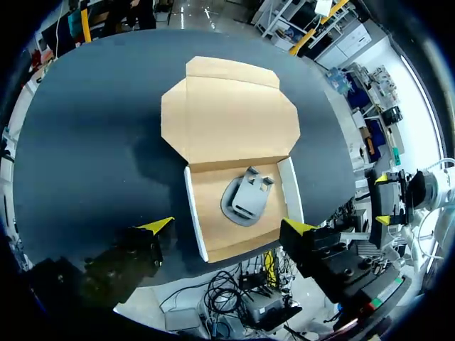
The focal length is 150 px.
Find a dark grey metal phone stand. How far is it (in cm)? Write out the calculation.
Position in the image: (244, 200)
Endpoints: (231, 220), (260, 175)
Size in the image = √((260 − 231)² + (220 − 175)²) = 54 px
True size ≈ 9.3 cm
Distance = focal length × true size ÷ size in the image = 150 × 9.3 ÷ 54 = 25.8 cm
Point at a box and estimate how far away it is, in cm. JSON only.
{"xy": [229, 121], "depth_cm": 22.5}
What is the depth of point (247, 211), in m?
0.242
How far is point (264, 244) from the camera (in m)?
0.223
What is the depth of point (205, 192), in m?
0.243
